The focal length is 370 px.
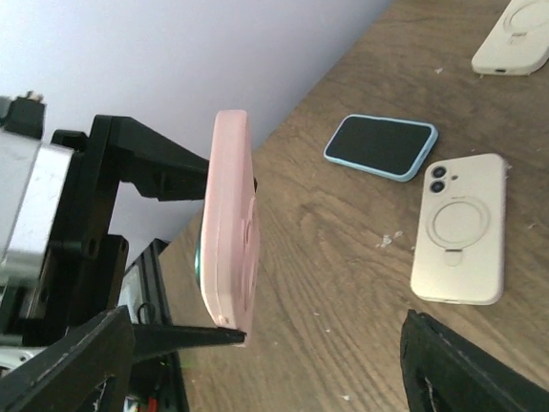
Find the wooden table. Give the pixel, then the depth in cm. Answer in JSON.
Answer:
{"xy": [347, 287], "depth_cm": 41.6}

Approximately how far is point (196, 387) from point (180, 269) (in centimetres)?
21.9

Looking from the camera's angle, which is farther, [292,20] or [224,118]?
[292,20]

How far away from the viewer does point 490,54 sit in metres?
0.434

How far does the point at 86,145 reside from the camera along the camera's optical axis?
18.4 centimetres

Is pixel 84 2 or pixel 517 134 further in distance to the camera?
pixel 84 2

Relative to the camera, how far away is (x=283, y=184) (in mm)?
586

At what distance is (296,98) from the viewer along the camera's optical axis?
0.744m

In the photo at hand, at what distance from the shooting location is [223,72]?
664 mm

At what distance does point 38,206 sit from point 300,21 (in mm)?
663

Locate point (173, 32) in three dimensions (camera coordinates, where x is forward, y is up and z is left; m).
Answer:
(0.600, 0.285, 0.166)

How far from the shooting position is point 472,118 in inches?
16.55

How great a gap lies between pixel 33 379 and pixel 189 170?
0.454ft

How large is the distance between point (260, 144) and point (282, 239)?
0.296 meters

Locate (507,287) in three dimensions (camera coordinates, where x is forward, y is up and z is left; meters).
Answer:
(0.315, -0.068, -0.196)

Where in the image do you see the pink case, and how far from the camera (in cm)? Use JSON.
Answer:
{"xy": [232, 229], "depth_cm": 12.4}

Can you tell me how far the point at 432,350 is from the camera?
0.073 meters

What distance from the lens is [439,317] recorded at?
0.337 metres

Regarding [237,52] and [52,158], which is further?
[237,52]

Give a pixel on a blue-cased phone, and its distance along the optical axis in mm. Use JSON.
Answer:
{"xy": [380, 146], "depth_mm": 471}
